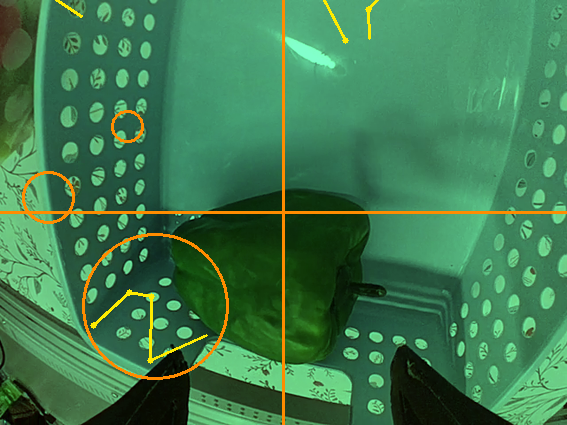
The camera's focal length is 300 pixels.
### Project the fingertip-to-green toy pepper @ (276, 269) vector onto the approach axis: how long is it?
Roughly 0.031 meters

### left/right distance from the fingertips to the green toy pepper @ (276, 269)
Left 0.004 meters

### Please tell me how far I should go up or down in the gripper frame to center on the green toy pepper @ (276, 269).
Up 0.019 meters

